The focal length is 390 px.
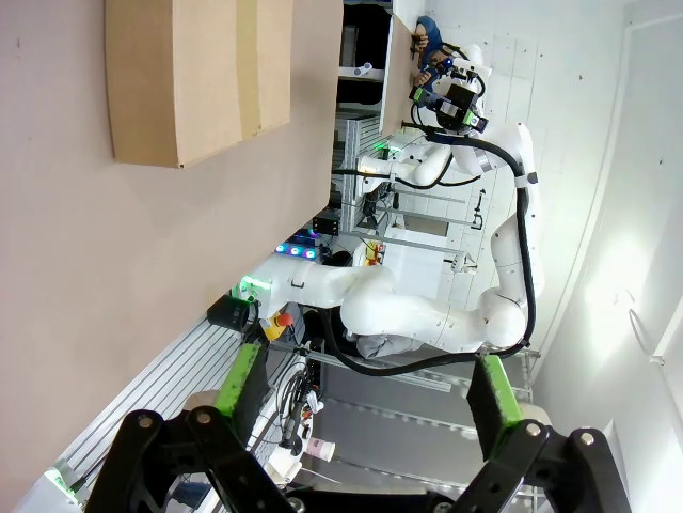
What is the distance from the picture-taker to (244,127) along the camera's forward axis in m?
0.442

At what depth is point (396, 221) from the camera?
2796 millimetres

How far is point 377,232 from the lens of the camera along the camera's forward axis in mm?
2330

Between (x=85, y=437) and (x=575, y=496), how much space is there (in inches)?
28.15

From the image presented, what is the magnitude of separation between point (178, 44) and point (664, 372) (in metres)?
2.698

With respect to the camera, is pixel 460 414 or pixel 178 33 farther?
pixel 460 414

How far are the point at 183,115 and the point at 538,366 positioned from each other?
422.9 cm

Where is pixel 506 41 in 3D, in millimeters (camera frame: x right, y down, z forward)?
(1407, -1882, 2728)

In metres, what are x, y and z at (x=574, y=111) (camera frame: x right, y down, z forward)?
(2.044, -1.316, 2.793)

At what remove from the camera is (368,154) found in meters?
2.035

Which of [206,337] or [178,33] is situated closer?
[178,33]

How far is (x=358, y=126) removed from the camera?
1.763 metres

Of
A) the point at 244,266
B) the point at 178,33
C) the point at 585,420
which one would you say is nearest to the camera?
the point at 178,33

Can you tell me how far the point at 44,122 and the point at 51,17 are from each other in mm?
103

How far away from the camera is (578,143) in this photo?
2.885 m

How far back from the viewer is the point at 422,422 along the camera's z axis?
2.993m

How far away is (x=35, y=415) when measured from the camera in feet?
0.980

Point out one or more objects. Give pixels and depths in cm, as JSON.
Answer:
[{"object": "box", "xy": [202, 80], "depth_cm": 34.2}]
